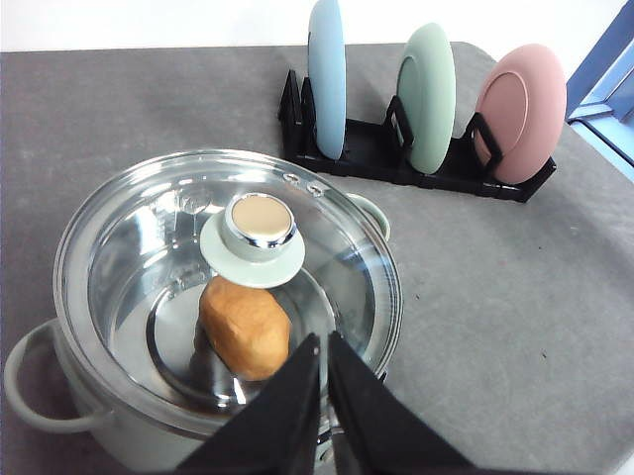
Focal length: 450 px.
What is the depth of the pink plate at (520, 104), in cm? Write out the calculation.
Actual size ≈ 17.0 cm
Edges: (508, 54), (541, 166)
Apparent size = √((541 − 508)² + (166 − 54)²) = 117 px
Distance = focal length × actual size ÷ apparent size = 450 × 17.0 ÷ 117 = 65.4 cm
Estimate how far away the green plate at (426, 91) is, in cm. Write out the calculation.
Actual size ≈ 19.1 cm
Edges: (426, 25), (426, 172)
Apparent size = 172 − 25 = 147 px
Distance = focal length × actual size ÷ apparent size = 450 × 19.1 ÷ 147 = 58.5 cm
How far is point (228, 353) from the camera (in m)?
0.35
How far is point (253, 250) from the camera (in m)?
0.28
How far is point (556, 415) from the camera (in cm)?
49.7
